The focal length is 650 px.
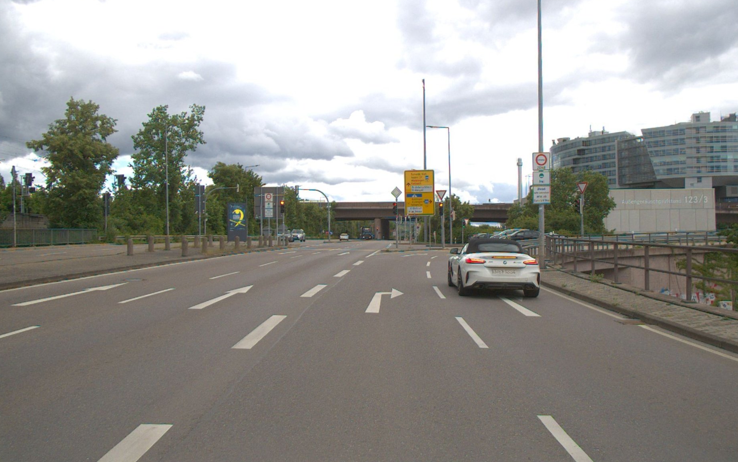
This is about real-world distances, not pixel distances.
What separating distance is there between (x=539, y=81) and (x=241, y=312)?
14705 mm

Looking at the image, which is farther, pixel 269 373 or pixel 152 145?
pixel 152 145

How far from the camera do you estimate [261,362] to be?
7200mm

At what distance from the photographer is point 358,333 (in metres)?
9.40

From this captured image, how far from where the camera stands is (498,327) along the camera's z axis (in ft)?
33.7

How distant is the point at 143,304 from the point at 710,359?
9.77 m

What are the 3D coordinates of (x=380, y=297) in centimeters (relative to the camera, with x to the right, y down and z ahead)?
(26, 142, 1460)

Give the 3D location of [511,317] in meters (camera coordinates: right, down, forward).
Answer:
(2.51, 1.46, 11.34)

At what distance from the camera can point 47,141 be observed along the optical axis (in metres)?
47.5

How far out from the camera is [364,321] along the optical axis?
10657 millimetres

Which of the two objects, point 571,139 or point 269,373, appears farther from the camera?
point 571,139

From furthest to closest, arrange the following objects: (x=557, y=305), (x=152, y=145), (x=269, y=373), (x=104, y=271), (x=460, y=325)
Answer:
(x=152, y=145)
(x=104, y=271)
(x=557, y=305)
(x=460, y=325)
(x=269, y=373)

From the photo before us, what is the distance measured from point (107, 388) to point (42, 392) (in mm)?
552

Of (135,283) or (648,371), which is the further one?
(135,283)

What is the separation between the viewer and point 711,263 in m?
49.0

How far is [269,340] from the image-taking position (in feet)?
28.5

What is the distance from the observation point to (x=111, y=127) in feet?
164

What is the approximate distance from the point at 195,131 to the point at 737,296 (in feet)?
172

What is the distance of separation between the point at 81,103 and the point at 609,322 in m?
46.1

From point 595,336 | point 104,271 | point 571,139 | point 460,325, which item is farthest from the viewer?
point 571,139

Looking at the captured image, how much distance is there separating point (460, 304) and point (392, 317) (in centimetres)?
260

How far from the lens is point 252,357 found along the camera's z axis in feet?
25.0

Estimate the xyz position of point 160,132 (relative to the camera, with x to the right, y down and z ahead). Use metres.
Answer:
(-21.69, -9.81, 67.65)
